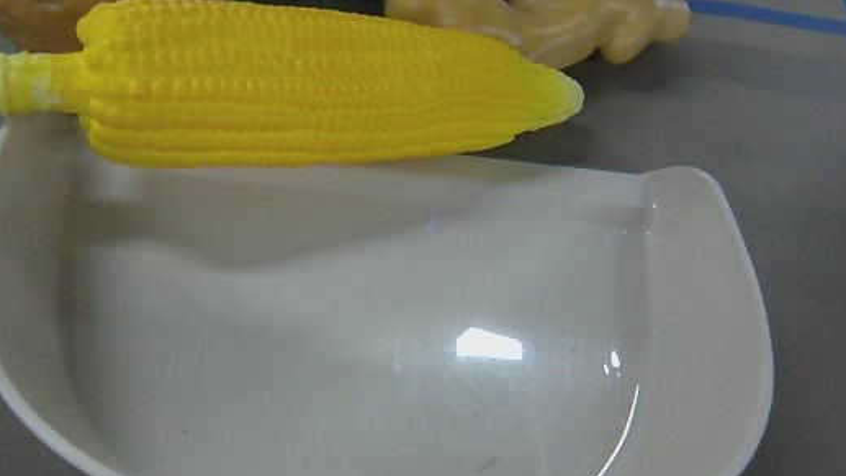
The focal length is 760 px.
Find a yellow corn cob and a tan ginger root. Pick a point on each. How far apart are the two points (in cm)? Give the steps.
Yellow corn cob: pixel (177, 82), depth ≈ 21.3 cm
Tan ginger root: pixel (562, 17), depth ≈ 29.0 cm
Difference across the image ≈ 13.9 cm
Depth difference = 29.0 - 21.3 = 7.7 cm
Total distance = sqrt(difference across the image^2 + depth difference^2) = sqrt(13.9^2 + 7.7^2) = 15.9 cm
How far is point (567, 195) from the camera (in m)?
0.275
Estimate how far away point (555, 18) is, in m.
0.289
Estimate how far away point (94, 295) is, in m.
0.233
